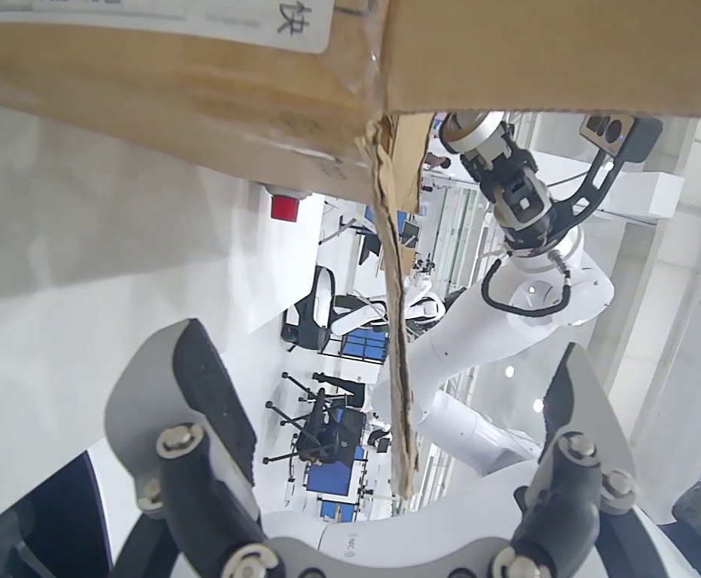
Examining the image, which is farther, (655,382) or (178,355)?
(655,382)

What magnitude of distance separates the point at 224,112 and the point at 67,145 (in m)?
0.14

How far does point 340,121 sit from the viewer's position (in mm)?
102

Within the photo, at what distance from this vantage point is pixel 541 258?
0.36 meters

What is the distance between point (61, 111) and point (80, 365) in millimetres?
145

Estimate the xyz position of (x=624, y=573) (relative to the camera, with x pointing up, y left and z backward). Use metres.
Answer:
(-0.057, -0.055, -0.059)

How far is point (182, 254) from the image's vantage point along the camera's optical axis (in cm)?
32.6

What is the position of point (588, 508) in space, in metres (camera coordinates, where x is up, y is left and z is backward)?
(-0.043, -0.046, -0.061)

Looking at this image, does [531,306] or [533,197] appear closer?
[533,197]

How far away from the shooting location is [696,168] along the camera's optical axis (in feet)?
13.21

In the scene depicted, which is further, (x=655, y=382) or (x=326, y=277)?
(x=655, y=382)

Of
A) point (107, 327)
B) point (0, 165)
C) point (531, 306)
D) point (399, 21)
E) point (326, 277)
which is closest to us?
point (399, 21)

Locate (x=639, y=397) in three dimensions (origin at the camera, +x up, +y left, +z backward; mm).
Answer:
(-1527, -4151, -4570)

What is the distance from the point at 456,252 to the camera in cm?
630.3

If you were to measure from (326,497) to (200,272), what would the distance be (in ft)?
14.47

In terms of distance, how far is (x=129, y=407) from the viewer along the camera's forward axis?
8.6 centimetres

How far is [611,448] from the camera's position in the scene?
0.249ft

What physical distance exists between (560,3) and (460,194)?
22.010 ft

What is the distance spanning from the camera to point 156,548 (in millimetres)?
74

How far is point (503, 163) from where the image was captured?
0.31 metres

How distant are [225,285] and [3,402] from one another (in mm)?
250

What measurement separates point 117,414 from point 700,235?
20.576 feet

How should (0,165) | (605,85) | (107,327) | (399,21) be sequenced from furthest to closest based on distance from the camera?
1. (107,327)
2. (0,165)
3. (399,21)
4. (605,85)
